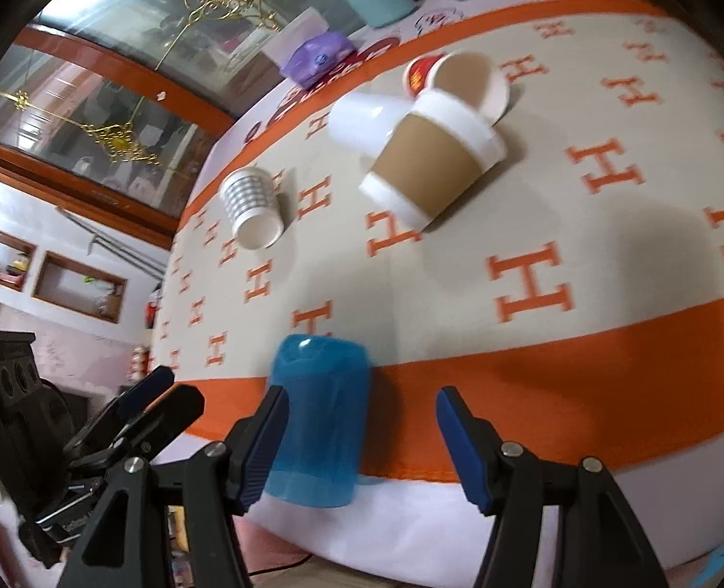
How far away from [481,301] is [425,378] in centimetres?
5.9

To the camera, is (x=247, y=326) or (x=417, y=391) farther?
(x=247, y=326)

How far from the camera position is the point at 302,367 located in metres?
0.17

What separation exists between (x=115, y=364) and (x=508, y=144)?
6.160ft

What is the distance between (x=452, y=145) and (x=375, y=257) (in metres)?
0.10

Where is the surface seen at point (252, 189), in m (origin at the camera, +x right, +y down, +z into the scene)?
(-0.120, -0.117, 0.296)

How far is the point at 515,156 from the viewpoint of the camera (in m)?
0.18

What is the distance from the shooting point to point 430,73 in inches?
6.58

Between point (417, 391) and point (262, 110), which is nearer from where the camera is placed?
point (417, 391)

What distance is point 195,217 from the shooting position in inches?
22.77

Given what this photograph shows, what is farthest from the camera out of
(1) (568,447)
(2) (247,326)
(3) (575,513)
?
(2) (247,326)

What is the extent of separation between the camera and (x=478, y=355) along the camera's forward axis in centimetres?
15.9

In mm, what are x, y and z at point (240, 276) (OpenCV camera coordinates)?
(-151, -24, 348)

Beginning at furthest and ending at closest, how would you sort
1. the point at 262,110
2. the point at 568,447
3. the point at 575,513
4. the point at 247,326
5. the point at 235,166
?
the point at 262,110 > the point at 235,166 > the point at 247,326 > the point at 568,447 > the point at 575,513

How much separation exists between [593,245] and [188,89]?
3.124 feet

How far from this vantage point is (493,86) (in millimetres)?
180

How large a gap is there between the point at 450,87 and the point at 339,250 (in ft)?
0.55

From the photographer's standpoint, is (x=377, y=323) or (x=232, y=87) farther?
(x=232, y=87)

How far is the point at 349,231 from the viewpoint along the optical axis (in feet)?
0.84

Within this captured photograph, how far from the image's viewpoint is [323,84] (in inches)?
16.85

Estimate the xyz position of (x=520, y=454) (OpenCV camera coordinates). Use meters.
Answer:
(0.047, 0.047, 0.069)

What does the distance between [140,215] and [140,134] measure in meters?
0.41

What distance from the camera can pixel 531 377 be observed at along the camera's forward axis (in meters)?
0.14
